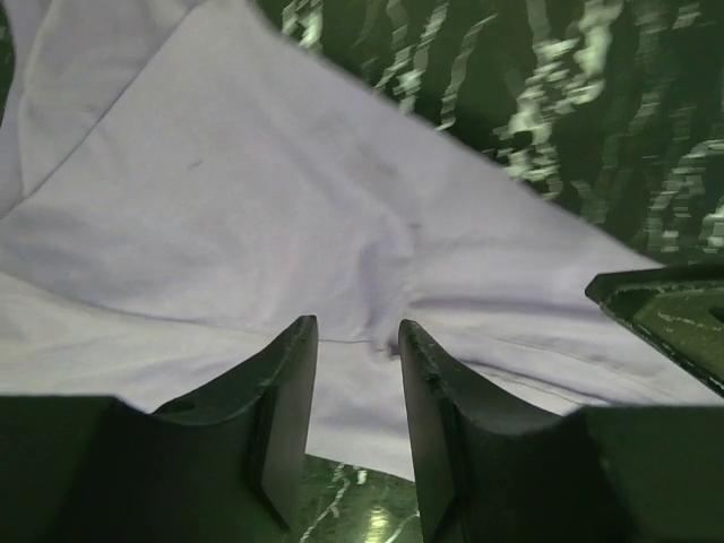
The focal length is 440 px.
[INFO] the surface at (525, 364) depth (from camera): 33.8 cm
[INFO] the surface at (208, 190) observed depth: 25.1 cm
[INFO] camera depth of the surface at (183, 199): 24.8 cm
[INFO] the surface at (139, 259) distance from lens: 24.8 cm
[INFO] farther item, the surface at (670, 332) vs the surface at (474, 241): The surface at (474, 241)
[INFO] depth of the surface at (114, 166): 23.4 cm
